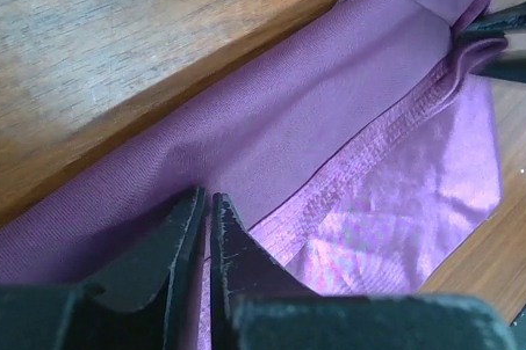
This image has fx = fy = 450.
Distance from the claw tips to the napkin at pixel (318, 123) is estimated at 5.6 cm.
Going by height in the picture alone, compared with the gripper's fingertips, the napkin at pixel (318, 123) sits higher.
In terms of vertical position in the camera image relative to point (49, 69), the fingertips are further down.
